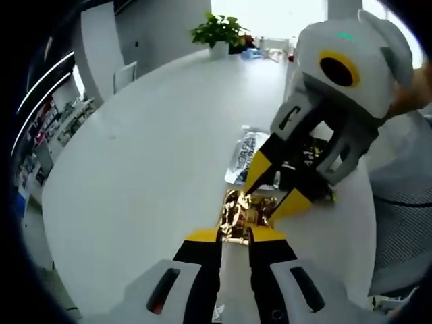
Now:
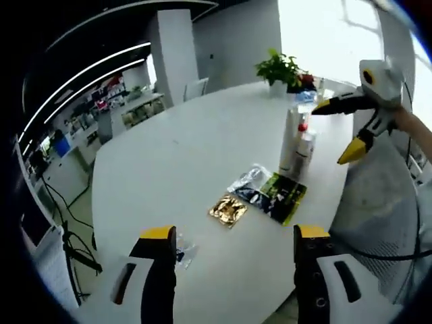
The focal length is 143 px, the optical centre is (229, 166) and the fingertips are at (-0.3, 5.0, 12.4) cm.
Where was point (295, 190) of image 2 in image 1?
[318, 148]
